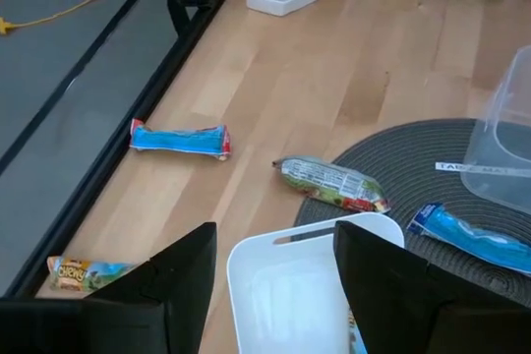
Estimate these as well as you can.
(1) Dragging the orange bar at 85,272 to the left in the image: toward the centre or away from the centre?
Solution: away from the centre
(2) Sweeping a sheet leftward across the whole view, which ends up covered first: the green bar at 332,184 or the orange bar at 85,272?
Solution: the green bar
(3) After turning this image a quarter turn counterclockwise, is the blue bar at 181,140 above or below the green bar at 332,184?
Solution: below
